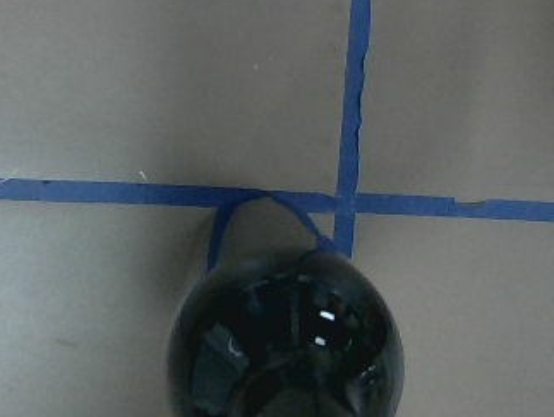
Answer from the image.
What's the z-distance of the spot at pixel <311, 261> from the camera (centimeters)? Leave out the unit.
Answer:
23.5
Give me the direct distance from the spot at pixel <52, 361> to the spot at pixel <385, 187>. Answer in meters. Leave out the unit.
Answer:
0.182
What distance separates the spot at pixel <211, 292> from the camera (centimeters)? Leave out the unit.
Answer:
23.4
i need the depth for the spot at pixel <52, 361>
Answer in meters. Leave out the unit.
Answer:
0.386
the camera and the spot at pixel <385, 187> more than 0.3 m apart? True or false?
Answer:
true
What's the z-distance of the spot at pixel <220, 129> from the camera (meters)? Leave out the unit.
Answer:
0.376
